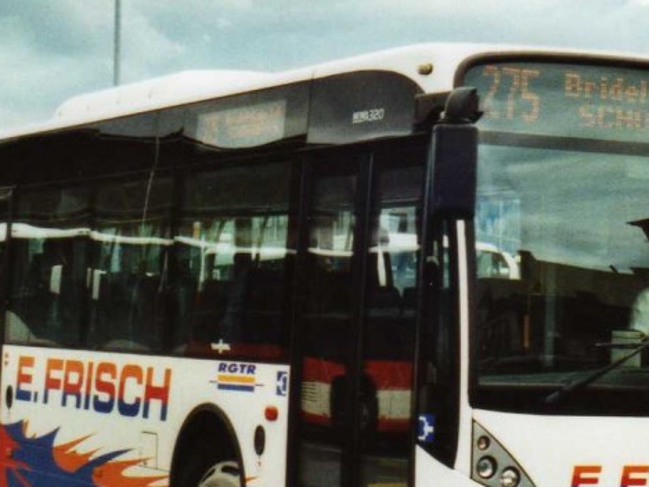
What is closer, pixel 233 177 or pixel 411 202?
pixel 411 202

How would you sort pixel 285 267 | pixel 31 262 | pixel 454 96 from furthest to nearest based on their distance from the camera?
pixel 31 262, pixel 285 267, pixel 454 96

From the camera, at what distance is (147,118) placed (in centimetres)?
1084

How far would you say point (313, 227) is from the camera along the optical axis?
888 centimetres

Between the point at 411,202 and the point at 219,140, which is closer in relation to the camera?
the point at 411,202

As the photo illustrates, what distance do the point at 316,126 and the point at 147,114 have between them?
2155mm

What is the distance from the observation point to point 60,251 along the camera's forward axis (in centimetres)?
1180

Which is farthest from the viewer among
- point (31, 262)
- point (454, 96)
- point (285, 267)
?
point (31, 262)

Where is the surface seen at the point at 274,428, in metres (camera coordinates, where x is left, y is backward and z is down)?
(0.25, -8.97, 0.94)

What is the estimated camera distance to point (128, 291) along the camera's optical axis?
424 inches

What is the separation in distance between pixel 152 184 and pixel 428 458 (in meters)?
3.58

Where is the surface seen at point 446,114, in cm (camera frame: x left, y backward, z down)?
(-52, -749, -55)

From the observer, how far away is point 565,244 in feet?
25.7

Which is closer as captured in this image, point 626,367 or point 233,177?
point 626,367

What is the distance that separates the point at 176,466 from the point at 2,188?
358cm

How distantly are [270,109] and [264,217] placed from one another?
0.59 metres

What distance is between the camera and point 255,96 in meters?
9.68

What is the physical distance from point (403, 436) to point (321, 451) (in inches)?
30.8

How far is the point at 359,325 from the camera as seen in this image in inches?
327

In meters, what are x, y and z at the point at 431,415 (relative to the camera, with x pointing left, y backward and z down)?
(-0.47, -7.69, 0.75)

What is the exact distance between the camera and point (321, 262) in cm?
875

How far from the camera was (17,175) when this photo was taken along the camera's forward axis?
12.6 metres

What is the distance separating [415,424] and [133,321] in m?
3.29
